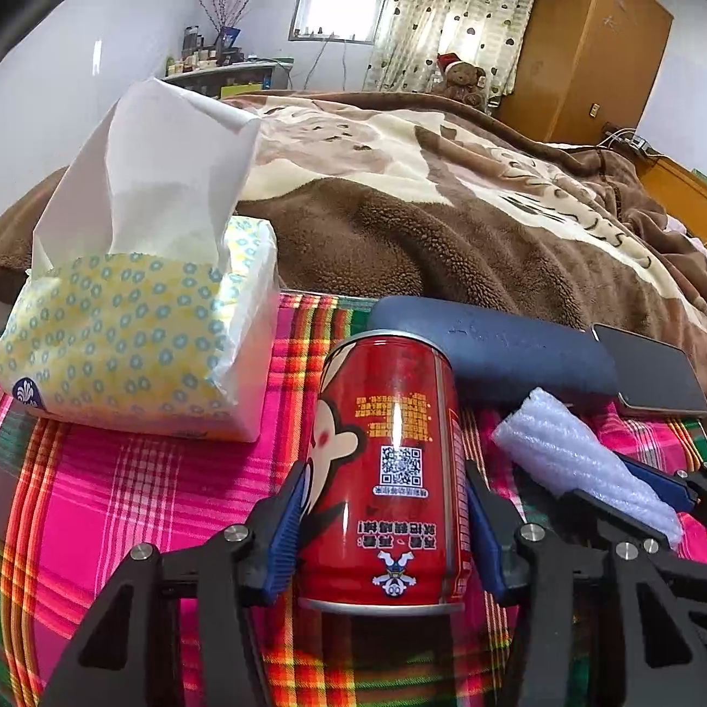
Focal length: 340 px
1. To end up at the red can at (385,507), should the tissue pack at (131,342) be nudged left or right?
right
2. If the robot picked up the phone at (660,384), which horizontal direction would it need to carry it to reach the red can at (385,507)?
left
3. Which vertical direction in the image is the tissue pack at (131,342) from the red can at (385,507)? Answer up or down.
up
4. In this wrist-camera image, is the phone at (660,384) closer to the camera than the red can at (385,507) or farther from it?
farther
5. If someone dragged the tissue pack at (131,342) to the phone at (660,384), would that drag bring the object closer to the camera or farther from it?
farther
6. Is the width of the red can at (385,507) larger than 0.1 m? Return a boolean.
false
